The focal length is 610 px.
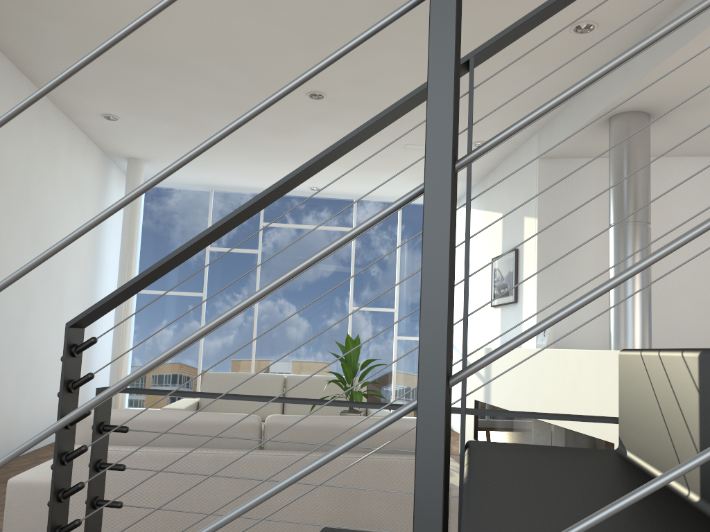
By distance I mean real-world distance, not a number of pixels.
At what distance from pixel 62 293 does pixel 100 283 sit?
34.5 inches

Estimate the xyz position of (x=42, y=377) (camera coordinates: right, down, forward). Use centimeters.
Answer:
(-220, 68, 434)

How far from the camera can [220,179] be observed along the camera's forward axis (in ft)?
20.1

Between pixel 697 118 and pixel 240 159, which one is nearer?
pixel 697 118

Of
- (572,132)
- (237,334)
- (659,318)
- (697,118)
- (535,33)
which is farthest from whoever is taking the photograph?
(237,334)

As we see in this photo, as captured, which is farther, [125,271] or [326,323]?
[326,323]

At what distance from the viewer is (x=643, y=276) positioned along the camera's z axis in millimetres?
3370

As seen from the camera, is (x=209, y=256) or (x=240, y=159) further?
(x=209, y=256)

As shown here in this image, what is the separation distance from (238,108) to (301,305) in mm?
2780

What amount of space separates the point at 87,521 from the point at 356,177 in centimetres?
487

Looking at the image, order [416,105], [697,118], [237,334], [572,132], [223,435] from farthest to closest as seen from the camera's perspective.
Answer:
[237,334] > [572,132] > [697,118] > [223,435] > [416,105]

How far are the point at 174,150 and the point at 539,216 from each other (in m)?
3.05

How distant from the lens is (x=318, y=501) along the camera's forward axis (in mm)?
2031

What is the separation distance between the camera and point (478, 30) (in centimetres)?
306

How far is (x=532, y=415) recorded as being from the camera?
3.58ft

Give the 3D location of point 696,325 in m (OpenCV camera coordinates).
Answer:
(2.27, 0.29, 4.08)

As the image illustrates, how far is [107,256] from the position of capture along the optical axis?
5.64 meters

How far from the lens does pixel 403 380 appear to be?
6.61 metres

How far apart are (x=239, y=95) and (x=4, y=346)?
2141mm

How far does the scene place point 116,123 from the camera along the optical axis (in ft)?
15.2

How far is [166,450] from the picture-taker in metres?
2.01

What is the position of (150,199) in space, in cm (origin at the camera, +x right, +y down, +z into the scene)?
(-217, -88, 654)

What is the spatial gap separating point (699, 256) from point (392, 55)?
2.48 meters
